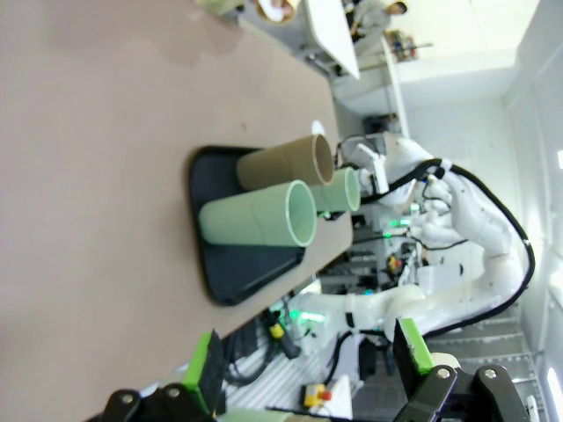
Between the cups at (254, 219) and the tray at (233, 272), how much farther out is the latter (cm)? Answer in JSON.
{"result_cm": 12.4}
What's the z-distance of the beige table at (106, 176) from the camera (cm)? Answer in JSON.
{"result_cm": 34.2}
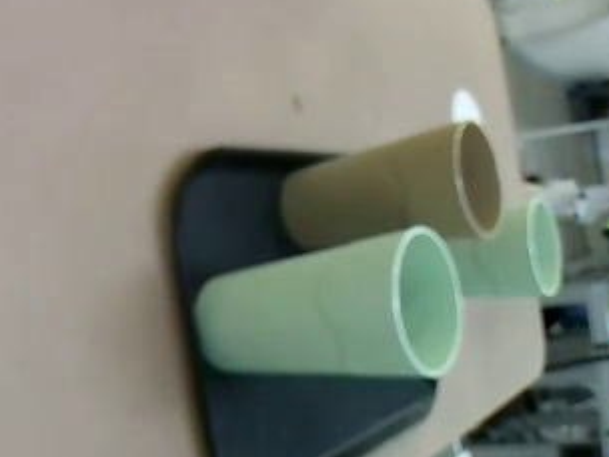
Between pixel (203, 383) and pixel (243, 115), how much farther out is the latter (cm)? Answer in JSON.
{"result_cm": 9.1}
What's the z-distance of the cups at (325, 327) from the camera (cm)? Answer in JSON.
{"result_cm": 40.9}
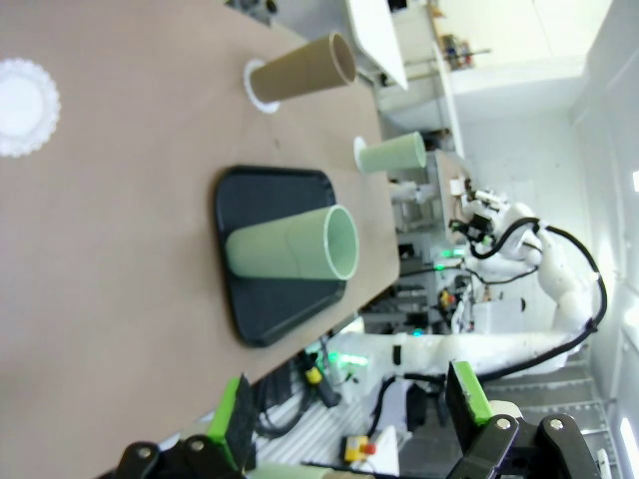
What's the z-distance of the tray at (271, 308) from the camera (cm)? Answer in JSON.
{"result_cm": 54.6}
